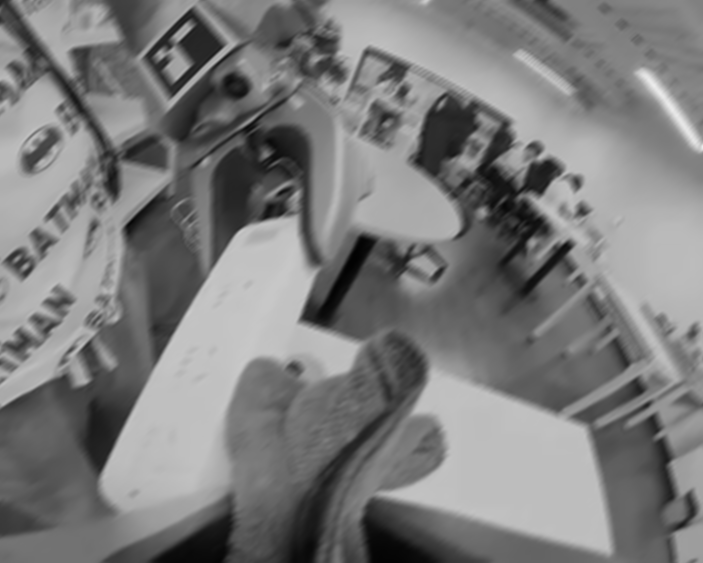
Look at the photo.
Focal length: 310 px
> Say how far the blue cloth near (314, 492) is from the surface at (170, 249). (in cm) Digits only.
174.3
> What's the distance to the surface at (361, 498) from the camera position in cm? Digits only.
7.8
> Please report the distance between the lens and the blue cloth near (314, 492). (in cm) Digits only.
7.7
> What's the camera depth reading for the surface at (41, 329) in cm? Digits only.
16.5
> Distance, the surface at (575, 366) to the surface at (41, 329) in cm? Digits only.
334.5
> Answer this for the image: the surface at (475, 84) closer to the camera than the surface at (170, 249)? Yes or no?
no
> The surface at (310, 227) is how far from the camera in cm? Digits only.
16.8
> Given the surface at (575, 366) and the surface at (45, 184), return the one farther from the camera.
surface at (575, 366)
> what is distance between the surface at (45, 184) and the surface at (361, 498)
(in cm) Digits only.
27.2
